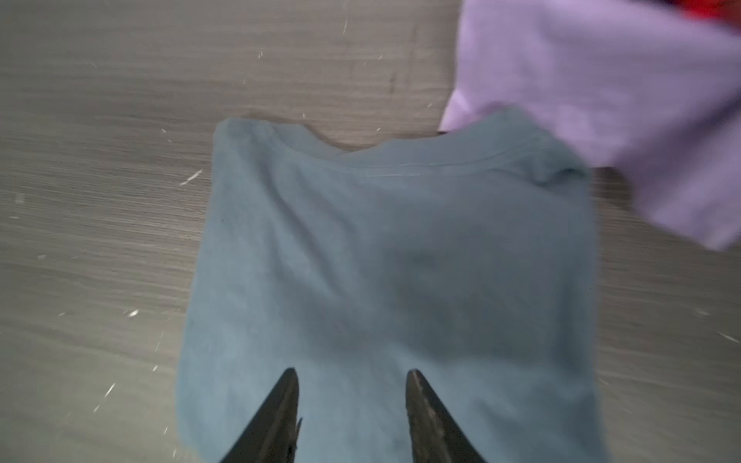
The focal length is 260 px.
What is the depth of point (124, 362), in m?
0.208
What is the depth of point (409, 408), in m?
0.085
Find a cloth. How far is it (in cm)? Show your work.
Location: (400, 256)
Edge pixels: (192, 286), (594, 286)
Size in the image = 594 - 192 = 402 px
Actual size ~ 29.0 cm
Distance = focal length * actual size / size in the image = 260 * 29.0 / 402 = 18.8 cm
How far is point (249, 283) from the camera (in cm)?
20.1
